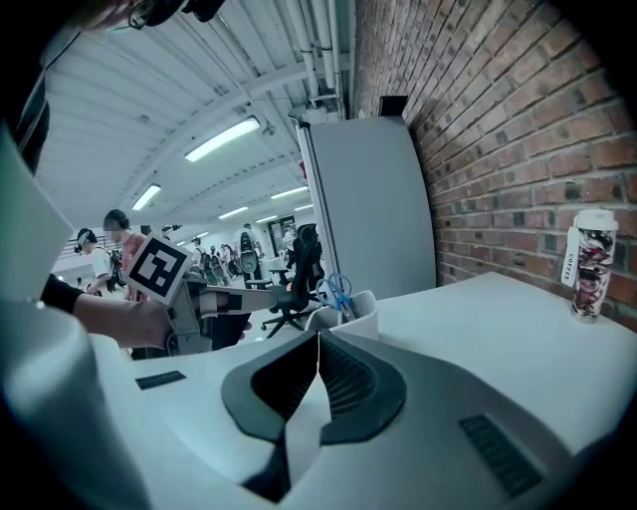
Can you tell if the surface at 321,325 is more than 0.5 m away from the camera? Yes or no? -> no
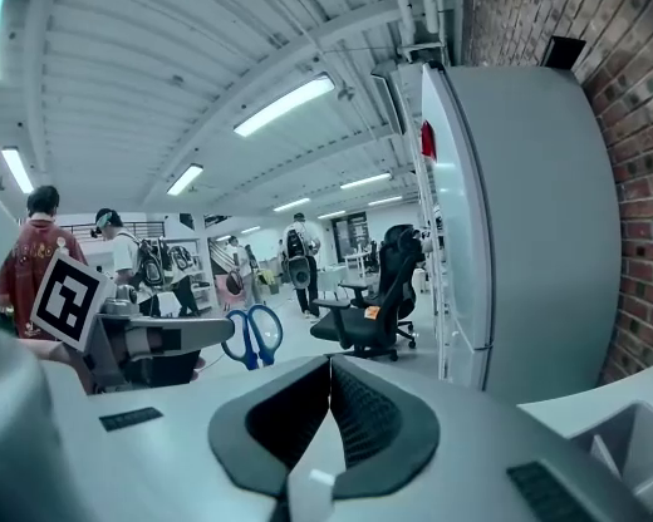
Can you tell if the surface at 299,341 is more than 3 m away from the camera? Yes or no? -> no
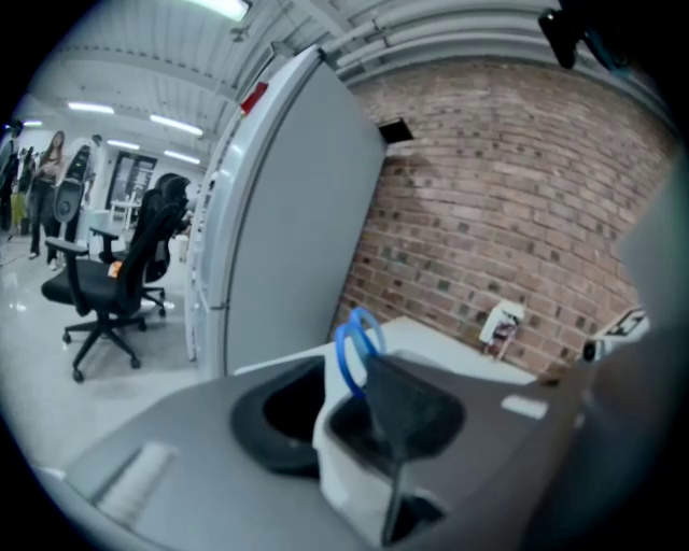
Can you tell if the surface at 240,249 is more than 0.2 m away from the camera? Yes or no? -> yes
